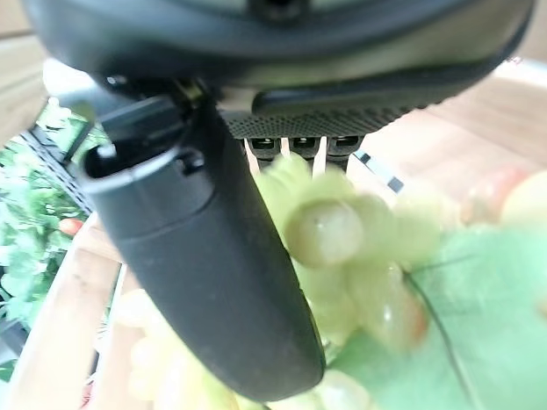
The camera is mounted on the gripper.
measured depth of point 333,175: 12.0 centimeters
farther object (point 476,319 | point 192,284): point 476,319
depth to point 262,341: 8.2 centimeters
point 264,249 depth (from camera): 7.5 centimeters
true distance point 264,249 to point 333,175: 6.0 centimeters
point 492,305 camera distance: 11.2 centimeters
